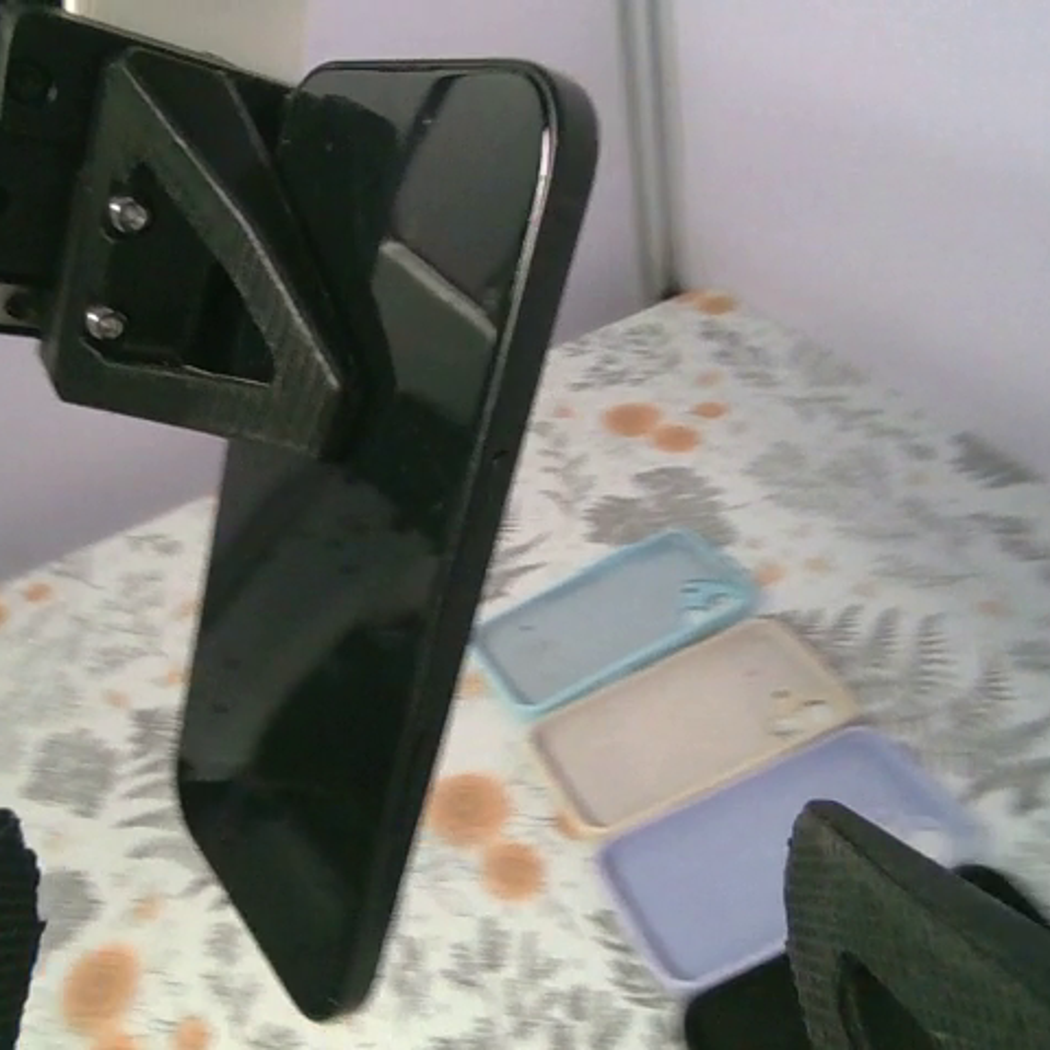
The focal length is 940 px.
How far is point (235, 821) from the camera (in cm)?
17.3
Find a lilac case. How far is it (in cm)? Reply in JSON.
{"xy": [694, 865], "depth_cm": 41.7}
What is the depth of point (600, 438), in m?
0.67
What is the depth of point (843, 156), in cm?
58.7
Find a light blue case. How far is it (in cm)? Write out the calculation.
Position in the image: (663, 591)
Opposite edges: (489, 677), (729, 560)
Apparent size = √((729 − 489)² + (677 − 560)²) = 267 px
True size ≈ 15.9 cm
Depth = focal length × true size / apparent size = 940 × 15.9 / 267 = 56.0 cm
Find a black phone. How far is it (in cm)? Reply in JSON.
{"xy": [432, 152], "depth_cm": 12.6}
